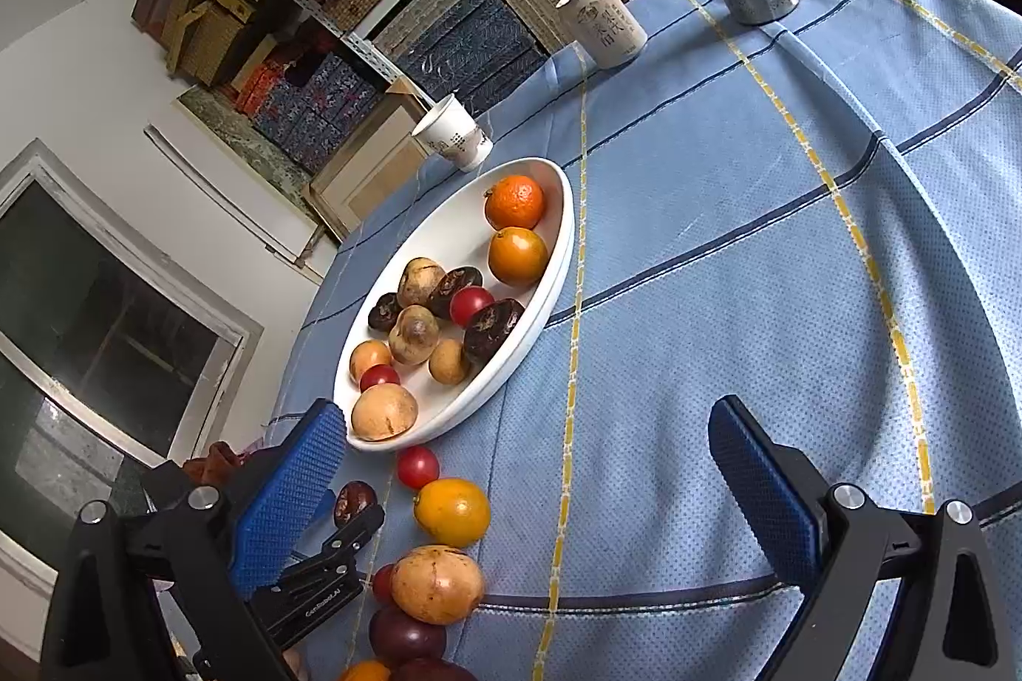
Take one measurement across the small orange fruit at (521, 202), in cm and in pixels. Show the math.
True size ≈ 4.3 cm
Edge pixels: (485, 202), (544, 202)
Size in pixels = 544 - 485 = 59 px
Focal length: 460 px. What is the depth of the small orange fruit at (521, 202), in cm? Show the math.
Depth = focal length · true size / size in pixels = 460 · 4.3 / 59 = 33.5 cm
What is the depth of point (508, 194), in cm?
32.5
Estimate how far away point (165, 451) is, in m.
0.992
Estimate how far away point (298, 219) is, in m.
1.609
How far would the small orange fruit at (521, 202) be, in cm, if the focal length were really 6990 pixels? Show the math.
Depth = focal length · true size / size in pixels = 6990 · 4.3 / 59 = 509.4 cm
